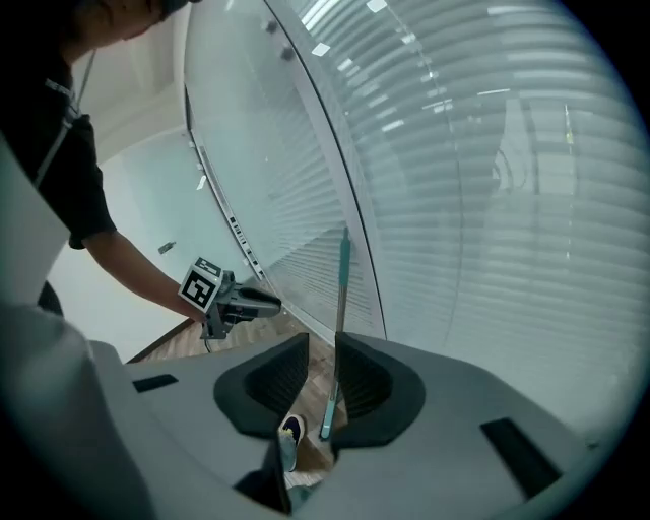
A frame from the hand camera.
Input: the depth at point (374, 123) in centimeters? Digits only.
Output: 16.0
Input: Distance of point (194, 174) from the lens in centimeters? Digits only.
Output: 148.1
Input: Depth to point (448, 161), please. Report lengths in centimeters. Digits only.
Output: 12.9
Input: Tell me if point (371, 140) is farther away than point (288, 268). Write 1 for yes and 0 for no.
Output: 0
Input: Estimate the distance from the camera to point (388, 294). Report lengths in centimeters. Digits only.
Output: 31.5
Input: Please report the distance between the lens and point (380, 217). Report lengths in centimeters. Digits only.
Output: 24.0
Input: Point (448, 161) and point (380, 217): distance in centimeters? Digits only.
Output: 12.9
